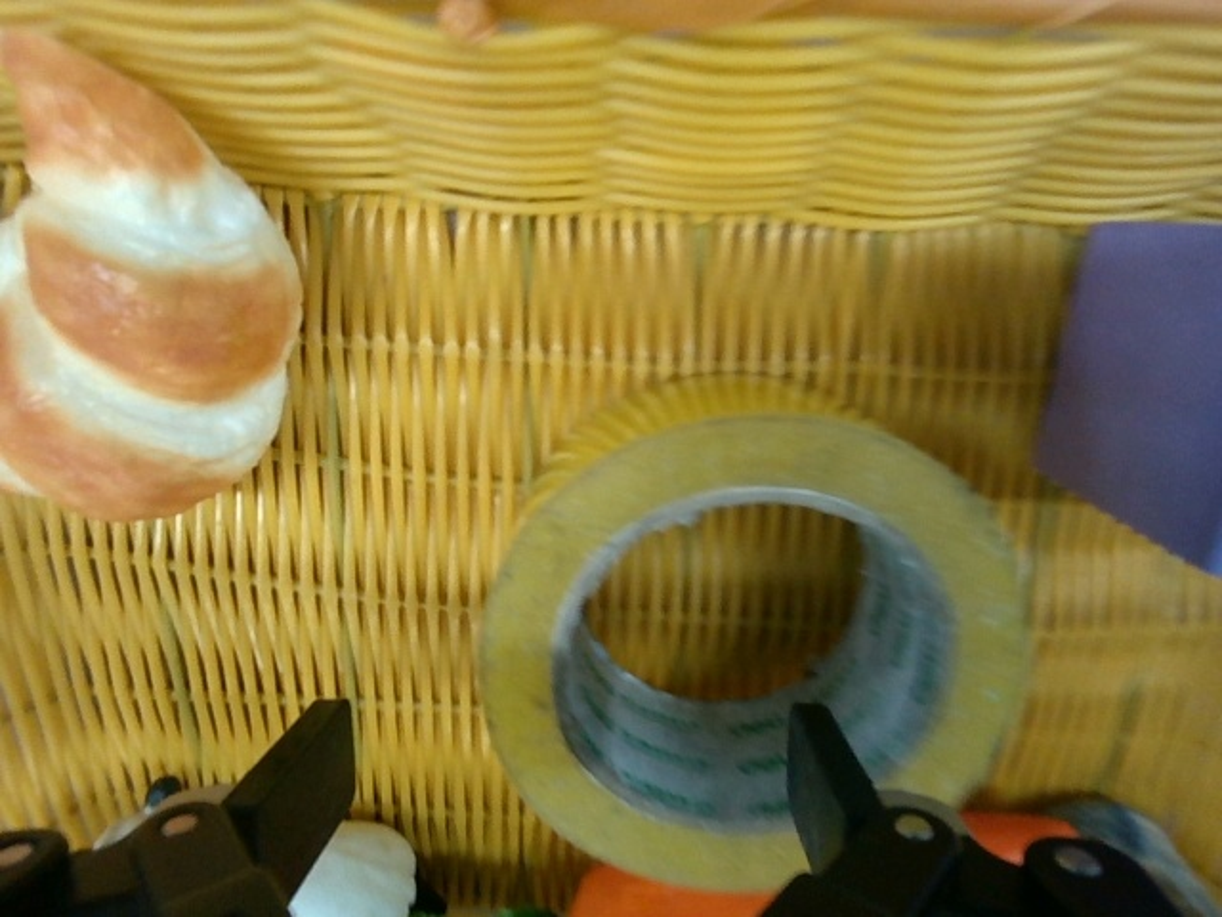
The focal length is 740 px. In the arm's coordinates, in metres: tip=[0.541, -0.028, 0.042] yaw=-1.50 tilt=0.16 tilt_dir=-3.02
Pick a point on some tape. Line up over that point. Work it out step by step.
Tape: pixel (659, 782)
Going straight down, the gripper lands at: (570, 746)
Offset right in the image ≈ 0.020 m
Offset up in the image ≈ -0.015 m
Image right, in the arm's axes = (cos(yaw), sin(yaw)) = (cos(-1.50), sin(-1.50)) = (0.071, -0.997)
Image up, in the arm's axes = (-sin(yaw), cos(yaw)) = (0.997, 0.071)
Move = offset right · image right + offset up · image up = 0.020 · (0.071, -0.997) + (-0.015) · (0.997, 0.071) = (-0.014, -0.021) m
Target = tip + move = (0.541, -0.028) + (-0.014, -0.021) = (0.527, -0.049) m
Distance to move = √((-0.014)² + (-0.021)²) = 0.025 m
Lined up before the move (within 0.02 m)? 0.025 ≥ 0.02, so no
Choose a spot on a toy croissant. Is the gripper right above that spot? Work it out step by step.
Toy croissant: pixel (149, 285)
Going straight down, the gripper lands at: (570, 746)
Offset right in the image ≈ -0.069 m
Offset up in the image ≈ 0.101 m
Image right, in the arm's axes = (cos(yaw), sin(yaw)) = (cos(-1.50), sin(-1.50)) = (0.071, -0.997)
Image up, in the arm's axes = (-sin(yaw), cos(yaw)) = (0.997, 0.071)
Move = offset right · image right + offset up · image up = -0.069 · (0.071, -0.997) + 0.101 · (0.997, 0.071) = (0.096, 0.076) m
Target = tip + move = (0.541, -0.028) + (0.096, 0.076) = (0.637, 0.048) m
Distance to move = √(0.096² + 0.076²) = 0.122 m
Lined up (within 0.02 m)? 0.122 ≥ 0.02, so no
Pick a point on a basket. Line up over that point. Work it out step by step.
Basket: pixel (548, 220)
Going straight down, the gripper lands at: (570, 746)
Offset right in the image ≈ -0.003 m
Offset up in the image ≈ 0.113 m
Image right, in the arm's axes = (cos(yaw), sin(yaw)) = (cos(-1.50), sin(-1.50)) = (0.071, -0.997)
Image up, in the arm's axes = (-sin(yaw), cos(yaw)) = (0.997, 0.071)
Move = offset right · image right + offset up · image up = -0.003 · (0.071, -0.997) + 0.113 · (0.997, 0.071) = (0.112, 0.011) m
Target = tip + move = (0.541, -0.028) + (0.112, 0.011) = (0.653, -0.017) m
Distance to move = √(0.112² + 0.011²) = 0.113 m
Lined up before the move (within 0.02 m)? 0.113 ≥ 0.02, so no
